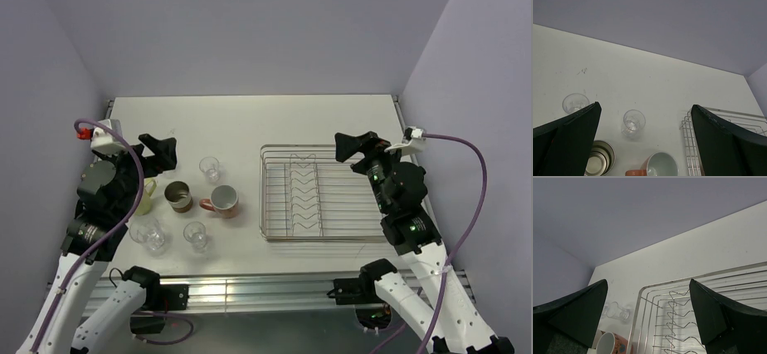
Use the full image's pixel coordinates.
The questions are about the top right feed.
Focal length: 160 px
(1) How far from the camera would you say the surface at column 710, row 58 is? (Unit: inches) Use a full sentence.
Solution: Relative to the camera, the surface at column 710, row 58 sits at a depth of 31.4in.
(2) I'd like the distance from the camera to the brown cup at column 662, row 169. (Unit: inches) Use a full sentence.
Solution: The z-distance from the camera to the brown cup at column 662, row 169 is 16.6in.
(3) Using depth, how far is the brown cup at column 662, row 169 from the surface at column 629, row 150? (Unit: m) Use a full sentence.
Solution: The estimated distance from the surface at column 629, row 150 to the brown cup at column 662, row 169 is 0.105m.
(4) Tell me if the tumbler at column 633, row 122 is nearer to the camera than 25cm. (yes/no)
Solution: No.
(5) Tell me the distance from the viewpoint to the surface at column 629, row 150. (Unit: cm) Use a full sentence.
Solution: The distance from the camera to the surface at column 629, row 150 is 45.8cm.
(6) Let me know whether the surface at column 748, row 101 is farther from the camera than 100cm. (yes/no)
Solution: No.
